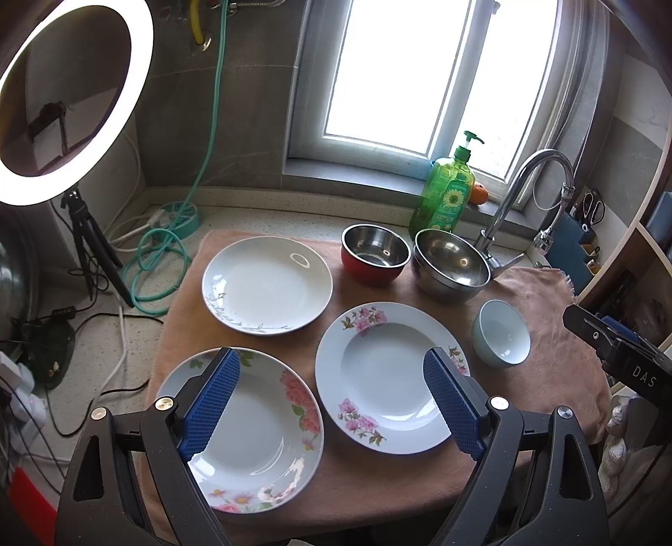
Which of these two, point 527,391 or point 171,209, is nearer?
point 527,391

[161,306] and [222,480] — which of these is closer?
[222,480]

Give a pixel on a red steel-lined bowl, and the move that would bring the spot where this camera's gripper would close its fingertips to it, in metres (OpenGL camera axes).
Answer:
(375, 254), offset (0.074, 0.076, -0.301)

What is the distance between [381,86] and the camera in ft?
1.624

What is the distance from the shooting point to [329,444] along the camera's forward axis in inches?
9.25

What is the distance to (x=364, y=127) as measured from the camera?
0.580 metres

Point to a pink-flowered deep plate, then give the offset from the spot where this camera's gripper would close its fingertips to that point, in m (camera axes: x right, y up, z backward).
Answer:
(389, 376), offset (0.071, -0.085, -0.165)

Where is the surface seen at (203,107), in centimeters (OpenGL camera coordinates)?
(-25.6, 34.2, -38.4)

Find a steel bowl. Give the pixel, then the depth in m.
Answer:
[452,265], 0.419 m

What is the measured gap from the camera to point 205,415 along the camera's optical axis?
0.245ft

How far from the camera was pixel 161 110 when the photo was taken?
1.204 feet

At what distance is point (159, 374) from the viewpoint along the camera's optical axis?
241mm

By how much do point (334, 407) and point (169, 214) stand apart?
458mm

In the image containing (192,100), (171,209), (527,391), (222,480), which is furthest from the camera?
(171,209)

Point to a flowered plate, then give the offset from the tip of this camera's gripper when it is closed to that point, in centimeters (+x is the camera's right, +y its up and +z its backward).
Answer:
[252,437], offset (-8.2, -13.0, -9.3)

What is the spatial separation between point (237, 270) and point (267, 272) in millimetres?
45

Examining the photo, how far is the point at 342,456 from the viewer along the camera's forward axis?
0.228 meters

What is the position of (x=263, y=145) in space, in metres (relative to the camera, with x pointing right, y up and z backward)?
(-0.140, 0.273, -0.464)

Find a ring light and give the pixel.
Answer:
(72, 97)

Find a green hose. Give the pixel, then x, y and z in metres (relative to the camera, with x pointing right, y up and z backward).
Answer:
(204, 168), at (-0.234, 0.204, -0.403)

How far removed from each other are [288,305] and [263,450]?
0.630 ft

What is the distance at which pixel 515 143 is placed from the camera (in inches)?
23.74

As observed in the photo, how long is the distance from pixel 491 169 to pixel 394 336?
28.54 inches
